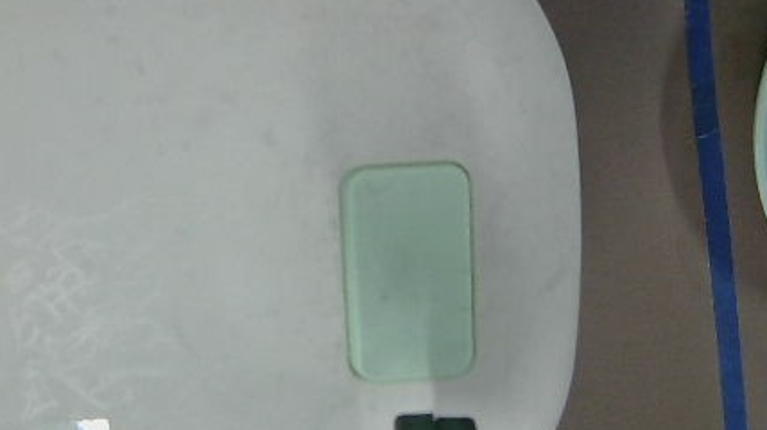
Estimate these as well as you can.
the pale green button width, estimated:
25mm
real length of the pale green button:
44mm
